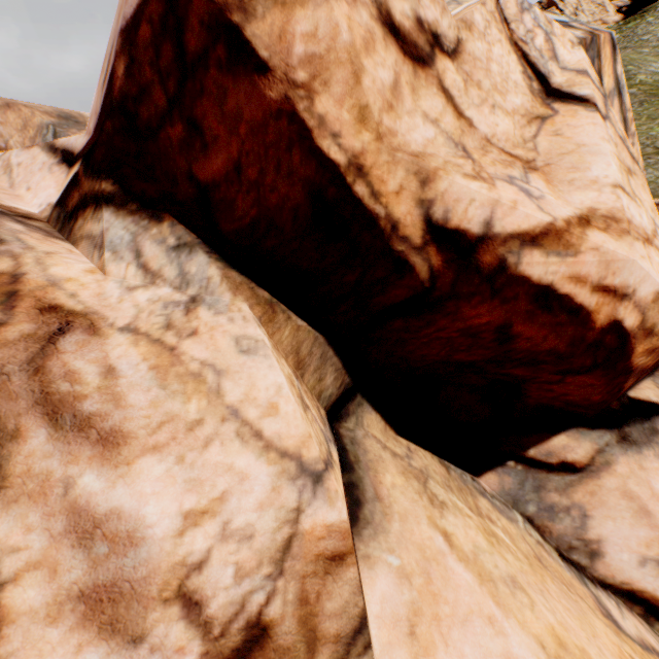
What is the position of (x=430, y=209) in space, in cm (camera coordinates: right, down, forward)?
(127, -150, 413)

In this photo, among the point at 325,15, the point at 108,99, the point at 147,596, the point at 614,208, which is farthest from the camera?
the point at 614,208

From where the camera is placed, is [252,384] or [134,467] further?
[252,384]

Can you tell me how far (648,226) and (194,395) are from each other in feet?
22.6

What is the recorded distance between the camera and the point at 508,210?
414 cm

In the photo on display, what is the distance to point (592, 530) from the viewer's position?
5.12m

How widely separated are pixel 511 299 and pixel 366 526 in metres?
3.37

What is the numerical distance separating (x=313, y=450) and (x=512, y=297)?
3218 mm

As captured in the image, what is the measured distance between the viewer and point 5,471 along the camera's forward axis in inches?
103

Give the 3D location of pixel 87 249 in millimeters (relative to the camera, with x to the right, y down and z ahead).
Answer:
(-3064, -1008, 4164)

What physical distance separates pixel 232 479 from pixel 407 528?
2.51m

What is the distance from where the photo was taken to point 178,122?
3.76 metres

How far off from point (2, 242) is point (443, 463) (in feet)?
21.9

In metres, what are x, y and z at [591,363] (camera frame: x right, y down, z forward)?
(3.62, 0.48, 4.55)

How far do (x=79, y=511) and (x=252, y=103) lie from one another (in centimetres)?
408

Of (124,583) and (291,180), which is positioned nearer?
(124,583)

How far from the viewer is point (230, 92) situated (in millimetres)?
3445

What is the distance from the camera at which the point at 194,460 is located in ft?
9.21

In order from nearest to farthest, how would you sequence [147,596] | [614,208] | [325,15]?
1. [147,596]
2. [325,15]
3. [614,208]

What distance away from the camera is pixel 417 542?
13.2 ft

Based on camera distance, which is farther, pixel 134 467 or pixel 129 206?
pixel 129 206

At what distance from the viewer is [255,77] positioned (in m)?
3.31

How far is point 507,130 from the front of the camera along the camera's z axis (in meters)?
5.46
